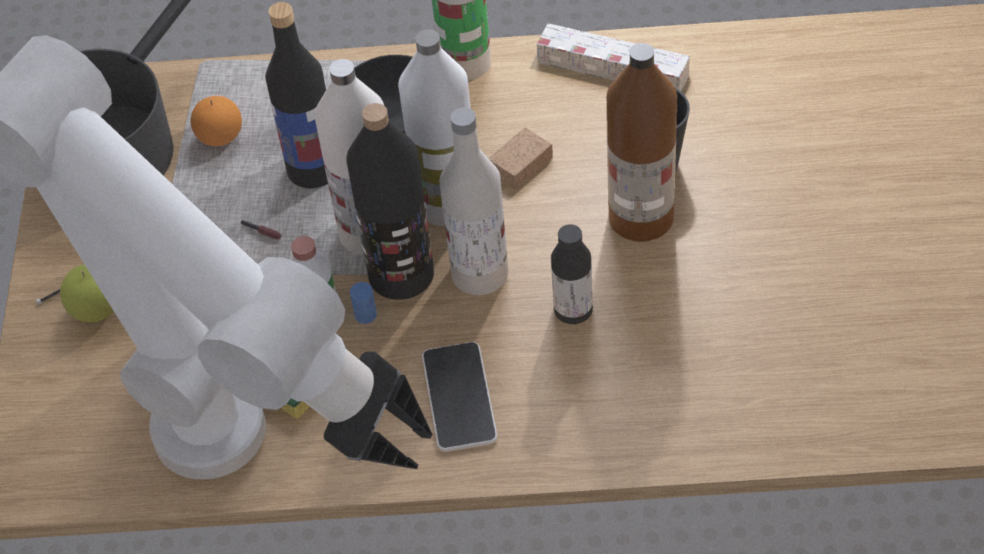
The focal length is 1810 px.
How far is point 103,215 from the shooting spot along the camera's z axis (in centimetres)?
183.9

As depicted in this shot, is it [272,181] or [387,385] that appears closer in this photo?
[387,385]

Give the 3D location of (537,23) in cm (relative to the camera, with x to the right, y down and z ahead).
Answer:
(10.1, -56.0, 399.7)

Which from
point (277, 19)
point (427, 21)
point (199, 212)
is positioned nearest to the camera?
point (199, 212)

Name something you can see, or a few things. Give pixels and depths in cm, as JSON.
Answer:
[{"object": "box", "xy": [602, 55], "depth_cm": 257.7}, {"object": "cylinder", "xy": [363, 302], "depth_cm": 232.2}]

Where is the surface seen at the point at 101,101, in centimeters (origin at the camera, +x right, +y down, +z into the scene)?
(-40.5, -18.2, 187.7)

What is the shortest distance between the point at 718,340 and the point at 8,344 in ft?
3.036

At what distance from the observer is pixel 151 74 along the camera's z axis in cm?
250.4

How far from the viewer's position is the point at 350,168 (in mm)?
2206

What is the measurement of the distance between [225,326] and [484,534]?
4.843 ft

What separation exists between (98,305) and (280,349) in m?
0.612

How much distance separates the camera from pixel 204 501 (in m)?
2.206

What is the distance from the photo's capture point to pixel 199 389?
6.860 feet

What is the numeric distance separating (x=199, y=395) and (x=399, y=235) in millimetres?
343

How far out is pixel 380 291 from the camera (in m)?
2.374

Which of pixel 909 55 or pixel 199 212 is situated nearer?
pixel 199 212

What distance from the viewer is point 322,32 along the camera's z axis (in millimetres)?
4022

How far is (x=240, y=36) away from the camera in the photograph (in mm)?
4031
